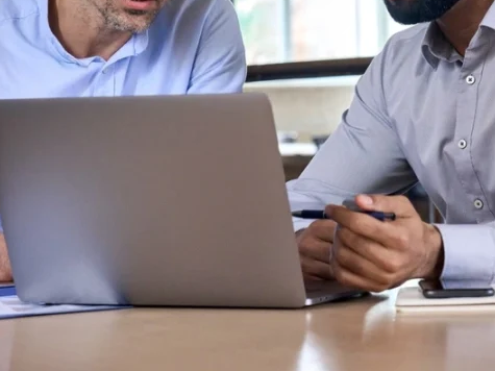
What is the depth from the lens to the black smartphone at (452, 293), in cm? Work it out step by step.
Edges: (420, 289), (494, 289)
Physical size across the view ≈ 9.0 cm
Apparent size = 494 - 420 = 74 px
Focal length ≈ 1140 px
Distance = focal length · physical size / apparent size = 1140 · 9.0 / 74 = 138.6 cm
